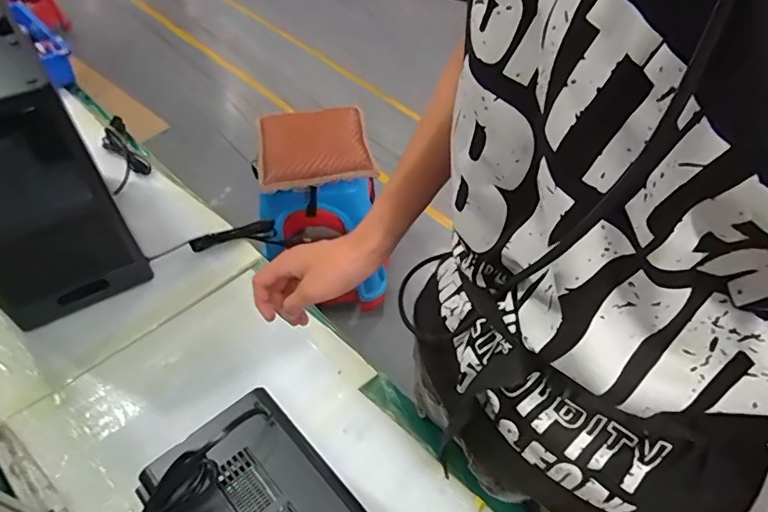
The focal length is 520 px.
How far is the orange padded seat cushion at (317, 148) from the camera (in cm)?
134.8
